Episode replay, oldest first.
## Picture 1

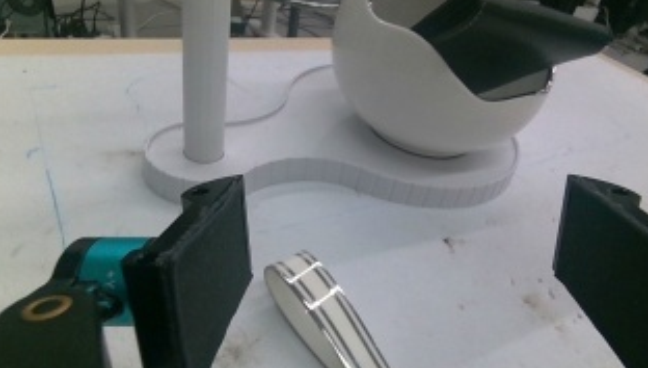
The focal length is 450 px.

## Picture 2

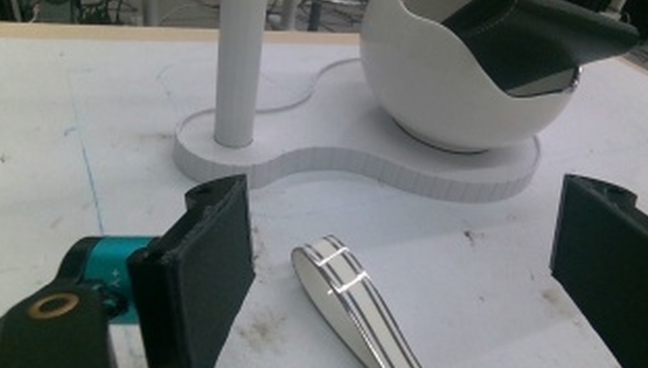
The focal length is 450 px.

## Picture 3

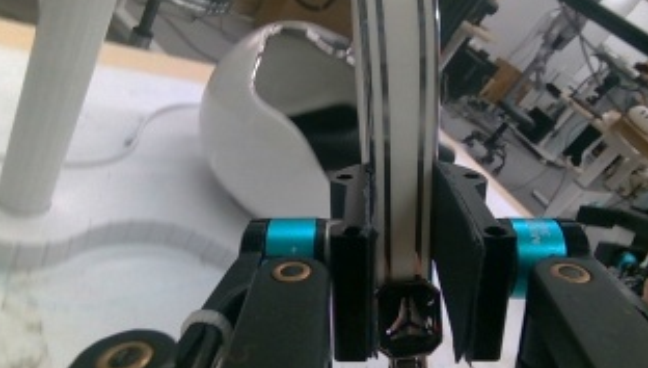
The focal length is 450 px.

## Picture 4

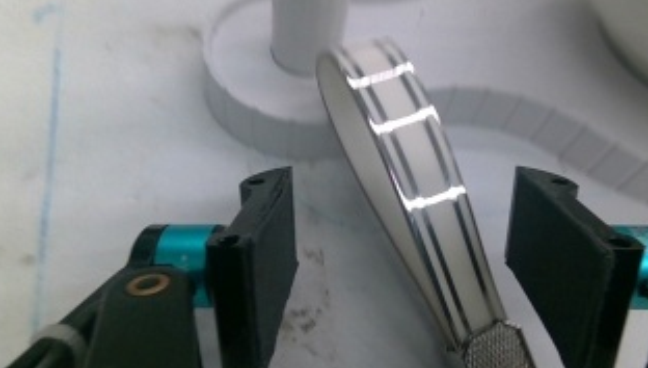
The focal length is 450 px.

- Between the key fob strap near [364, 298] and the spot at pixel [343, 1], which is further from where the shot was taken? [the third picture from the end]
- the spot at pixel [343, 1]
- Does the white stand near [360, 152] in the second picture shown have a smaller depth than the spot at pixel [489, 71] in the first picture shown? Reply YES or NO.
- NO
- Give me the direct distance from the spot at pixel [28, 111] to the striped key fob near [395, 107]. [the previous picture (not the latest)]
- 146 millimeters
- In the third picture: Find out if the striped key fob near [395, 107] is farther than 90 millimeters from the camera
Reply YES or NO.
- YES
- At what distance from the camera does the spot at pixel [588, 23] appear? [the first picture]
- 225 millimeters
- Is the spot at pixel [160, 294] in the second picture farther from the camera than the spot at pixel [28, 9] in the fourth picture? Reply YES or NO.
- NO
